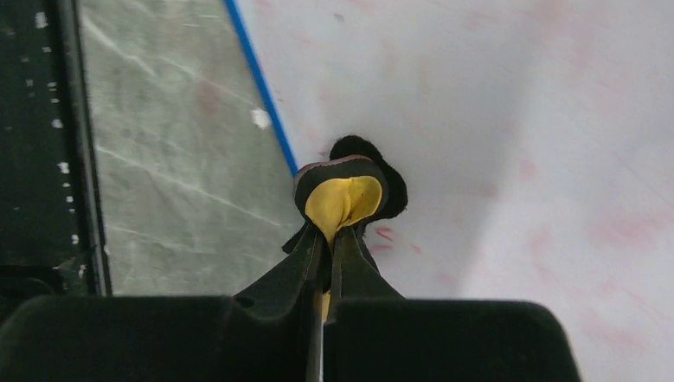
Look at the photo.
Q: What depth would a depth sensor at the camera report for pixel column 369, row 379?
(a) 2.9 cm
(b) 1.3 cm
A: (a) 2.9 cm
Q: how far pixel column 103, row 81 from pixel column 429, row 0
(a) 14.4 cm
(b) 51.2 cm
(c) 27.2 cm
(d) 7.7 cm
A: (a) 14.4 cm
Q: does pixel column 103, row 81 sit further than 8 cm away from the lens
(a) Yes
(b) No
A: (a) Yes
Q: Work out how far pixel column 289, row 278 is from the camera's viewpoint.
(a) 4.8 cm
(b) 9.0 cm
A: (b) 9.0 cm
